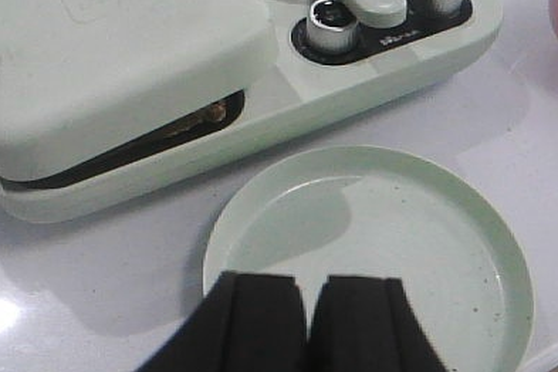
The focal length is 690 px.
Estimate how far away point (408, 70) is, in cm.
44.7
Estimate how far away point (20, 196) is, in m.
0.361
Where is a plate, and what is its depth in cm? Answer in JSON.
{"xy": [375, 212], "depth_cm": 43.8}
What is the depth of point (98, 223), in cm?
42.3
